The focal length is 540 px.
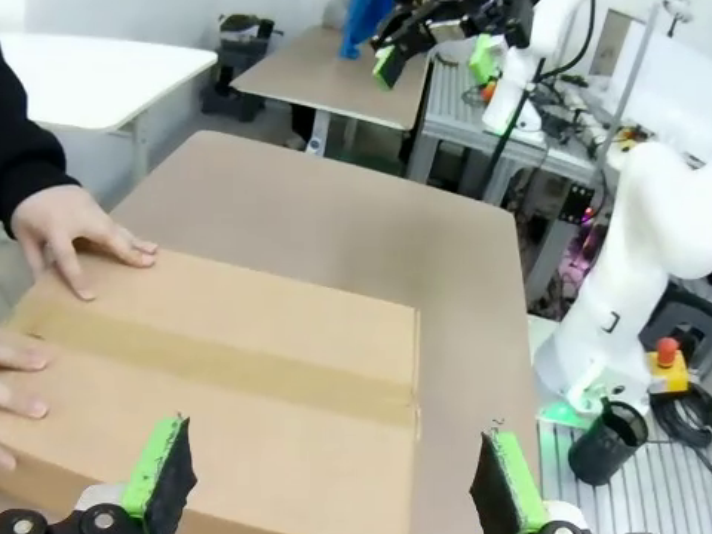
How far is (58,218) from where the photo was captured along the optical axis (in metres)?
0.440

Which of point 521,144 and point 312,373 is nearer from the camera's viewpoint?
point 312,373

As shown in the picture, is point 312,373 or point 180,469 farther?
point 312,373

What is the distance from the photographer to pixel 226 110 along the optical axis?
268.5 cm

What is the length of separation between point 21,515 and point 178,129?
2715 mm

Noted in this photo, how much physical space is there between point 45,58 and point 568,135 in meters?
1.682

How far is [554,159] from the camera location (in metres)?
1.612

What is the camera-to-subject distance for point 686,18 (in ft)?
7.224

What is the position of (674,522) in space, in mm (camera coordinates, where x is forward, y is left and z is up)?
(630, -478, -361)

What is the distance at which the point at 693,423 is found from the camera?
775 mm

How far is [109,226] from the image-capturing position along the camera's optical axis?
1.536 ft

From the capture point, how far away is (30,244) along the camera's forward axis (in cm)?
44.6

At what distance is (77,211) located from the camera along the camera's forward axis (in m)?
0.456

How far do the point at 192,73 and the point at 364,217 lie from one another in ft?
2.297

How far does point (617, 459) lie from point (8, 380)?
28.23 inches

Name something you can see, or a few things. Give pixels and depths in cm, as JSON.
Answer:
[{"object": "box", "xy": [236, 393], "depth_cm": 38.6}]

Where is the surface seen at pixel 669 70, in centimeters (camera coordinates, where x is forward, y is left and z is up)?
(149.8, -105.0, 66.1)

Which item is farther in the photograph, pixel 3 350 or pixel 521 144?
pixel 521 144
